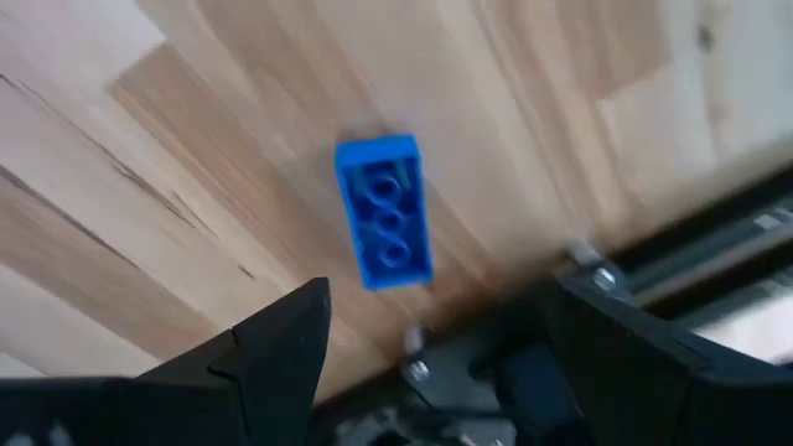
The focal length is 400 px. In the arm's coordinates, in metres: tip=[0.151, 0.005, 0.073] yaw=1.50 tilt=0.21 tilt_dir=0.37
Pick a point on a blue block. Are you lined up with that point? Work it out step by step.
Blue block: at (378, 162)
Going straight down, the gripper lands at: (416, 187)
Gap right in the picture ≈ -0.015 m
Gap up in the picture ≈ 0.011 m
Picture right, in the arm's axes = (cos(yaw), sin(yaw)) = (cos(1.50), sin(1.50)) = (0.071, 0.997)
Picture up, in the arm's axes = (-sin(yaw), cos(yaw)) = (-0.997, 0.071)
Move = gap right × picture right + gap up × picture up = -0.015 × (0.071, 0.997) + 0.011 × (-0.997, 0.071) = (-0.012, -0.014) m
Target = tip + move = (0.151, 0.005) + (-0.012, -0.014) = (0.139, -0.009) m
Distance to move = √((-0.012)² + (-0.014)²) = 0.018 m
Lined up (within 0.02 m)? 0.018 < 0.02, so yes
